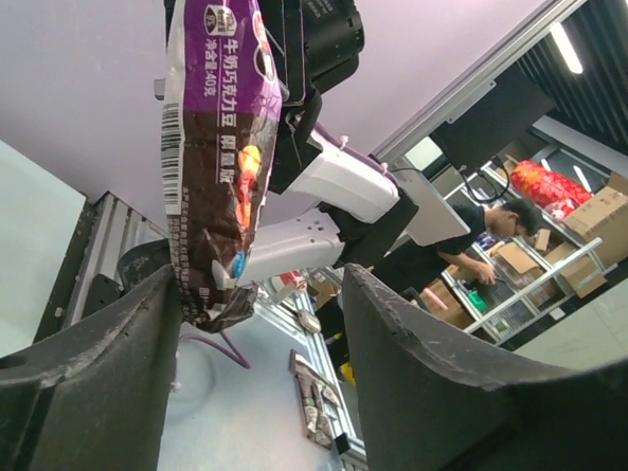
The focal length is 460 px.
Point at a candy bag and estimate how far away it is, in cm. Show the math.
Location: (221, 87)
Edges: (161, 142), (273, 151)
Apparent size = √((273 - 161)² + (151 - 142)²) = 112 px
Real size ≈ 3.1 cm
Depth = focal length · real size / apparent size = 460 · 3.1 / 112 = 12.7 cm
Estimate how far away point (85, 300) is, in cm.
55.5
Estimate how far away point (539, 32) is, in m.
0.74
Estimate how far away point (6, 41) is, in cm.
63.2
